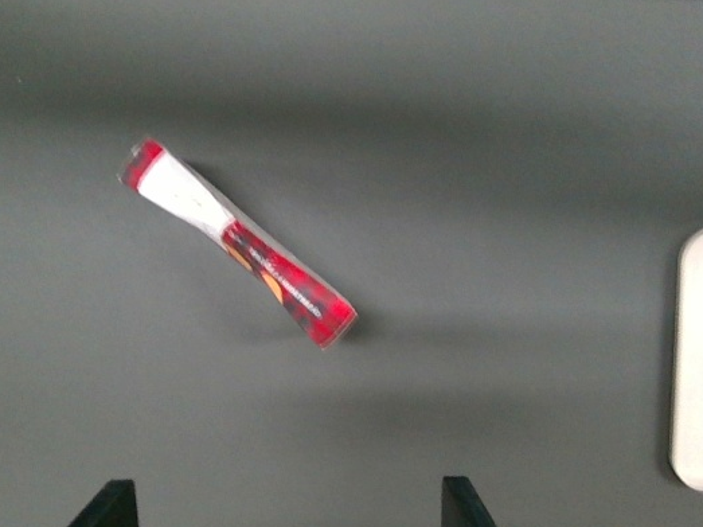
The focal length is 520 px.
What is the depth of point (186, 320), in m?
0.517
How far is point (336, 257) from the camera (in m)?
0.508
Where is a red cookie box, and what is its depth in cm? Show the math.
Position in the image: (241, 244)
Opposite edges: (131, 153), (344, 331)
Size in the image = sqrt((344 - 131)^2 + (331 - 153)^2) = 278 px
True size ≈ 21.9 cm
Depth = focal length * true size / size in the image = 520 * 21.9 / 278 = 41.0 cm
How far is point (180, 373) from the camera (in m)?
0.524
